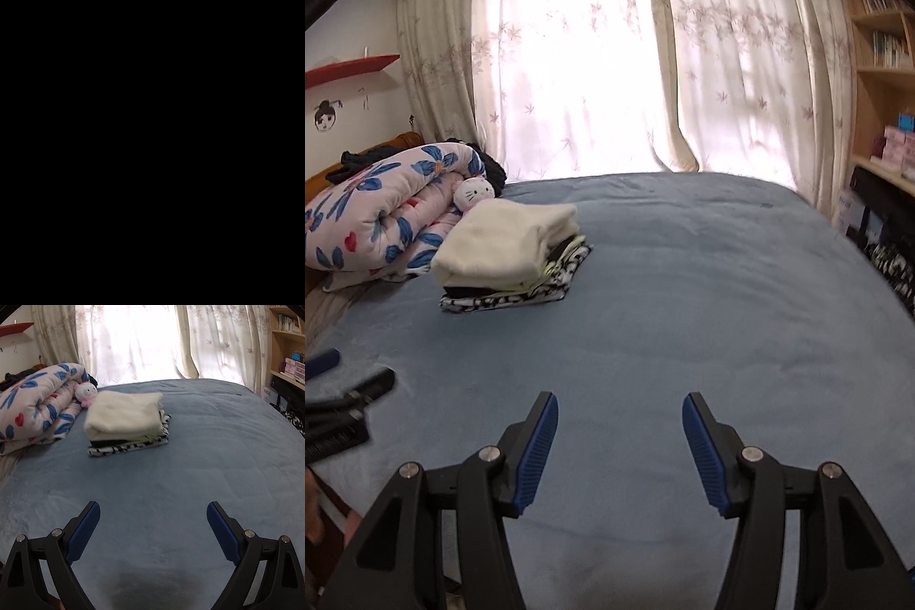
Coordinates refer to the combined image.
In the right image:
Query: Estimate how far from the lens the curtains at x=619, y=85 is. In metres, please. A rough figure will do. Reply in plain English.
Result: The curtains at x=619, y=85 appears at a camera distance of 1.04 metres.
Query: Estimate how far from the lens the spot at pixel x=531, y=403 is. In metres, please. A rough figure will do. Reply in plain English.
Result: The spot at pixel x=531, y=403 appears at a camera distance of 0.39 metres.
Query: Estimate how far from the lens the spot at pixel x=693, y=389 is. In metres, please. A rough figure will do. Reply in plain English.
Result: The spot at pixel x=693, y=389 appears at a camera distance of 0.37 metres.
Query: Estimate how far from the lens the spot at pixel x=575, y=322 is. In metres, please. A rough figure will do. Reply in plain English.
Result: The spot at pixel x=575, y=322 appears at a camera distance of 0.52 metres.
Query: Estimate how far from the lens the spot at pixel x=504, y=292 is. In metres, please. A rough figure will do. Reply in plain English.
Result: The spot at pixel x=504, y=292 appears at a camera distance of 0.58 metres.
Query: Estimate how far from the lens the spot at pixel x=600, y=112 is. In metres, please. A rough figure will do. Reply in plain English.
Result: The spot at pixel x=600, y=112 appears at a camera distance of 1.15 metres.
